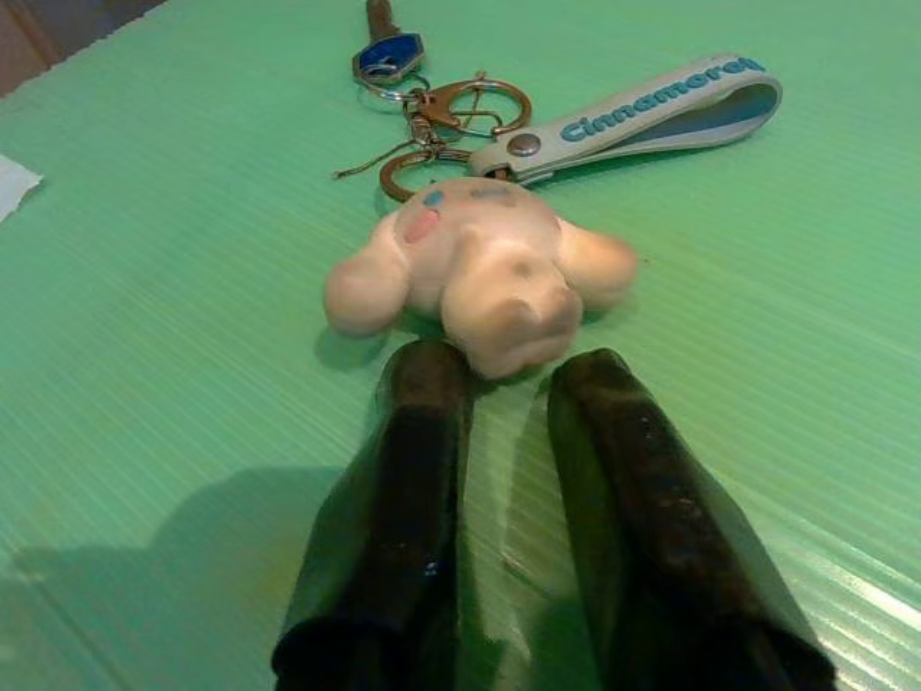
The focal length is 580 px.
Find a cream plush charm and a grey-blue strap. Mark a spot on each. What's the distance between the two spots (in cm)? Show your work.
Cream plush charm: at (482, 272), depth ≈ 9.9 cm
Grey-blue strap: at (656, 102), depth ≈ 13.0 cm
Gap in the image plane ≈ 5.8 cm
Depth gap = 13.0 - 9.9 = 3.1 cm
Straight-line distance = √(gap in the image plane² + depth gap²) = √(5.8² + 3.1²) = 6.6 cm
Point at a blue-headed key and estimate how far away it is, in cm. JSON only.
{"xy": [390, 59], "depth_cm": 16.4}
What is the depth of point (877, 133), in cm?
13.9
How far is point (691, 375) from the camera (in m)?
0.105
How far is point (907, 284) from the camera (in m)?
0.113
